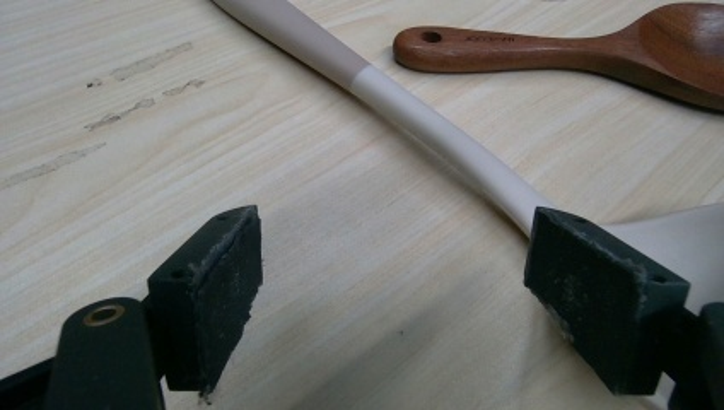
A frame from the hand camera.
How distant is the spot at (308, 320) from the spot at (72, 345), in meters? 0.076 meters
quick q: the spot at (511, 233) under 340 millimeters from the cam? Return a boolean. true
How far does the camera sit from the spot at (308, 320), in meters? 0.124 meters
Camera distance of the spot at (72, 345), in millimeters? 55 millimeters
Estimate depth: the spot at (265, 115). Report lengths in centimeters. 16.3 centimeters
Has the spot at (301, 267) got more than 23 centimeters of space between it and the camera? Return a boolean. false
